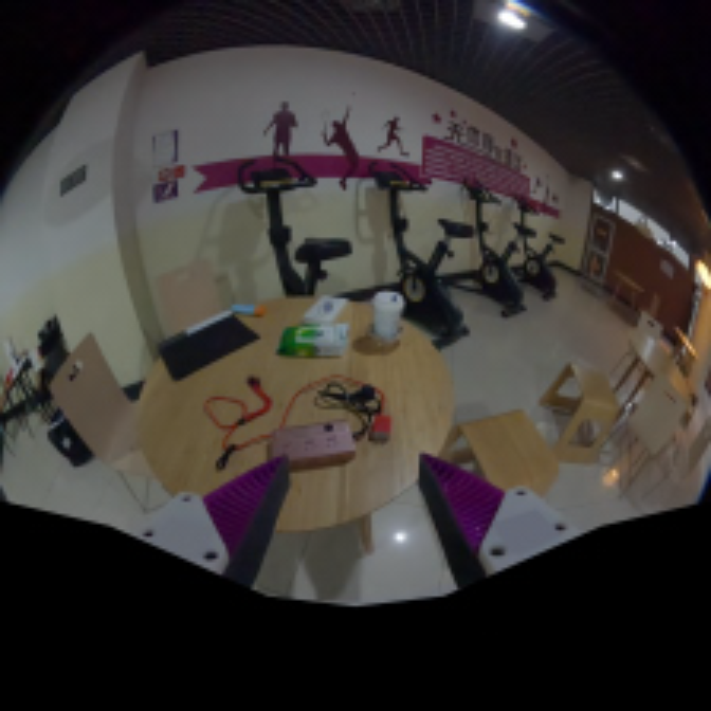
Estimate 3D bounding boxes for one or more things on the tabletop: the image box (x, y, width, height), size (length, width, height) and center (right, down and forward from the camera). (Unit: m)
1. small red box: [368, 416, 22, 25]; [0.043, 0.042, 0.031]; [0.052, 0.160, 0.569] m

